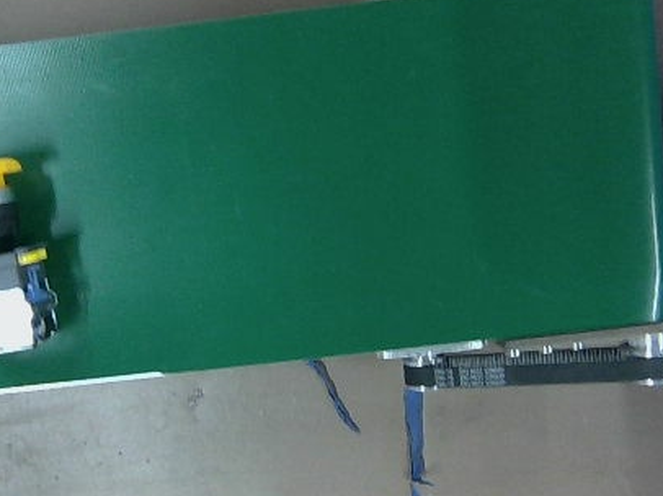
Who is nearer to the camera, the point at (216, 415) or the point at (379, 198)? Reply in plain English.
Closer: the point at (379, 198)
Q: distance between the point at (131, 178) and the point at (379, 198)? I need it in cm. Round it. Reply in plain English.
The distance is about 11 centimeters.
Depth estimate for the point at (347, 283), please. I need it in cm. Round it. Reply in plain English.
Somewhere near 33 centimeters.
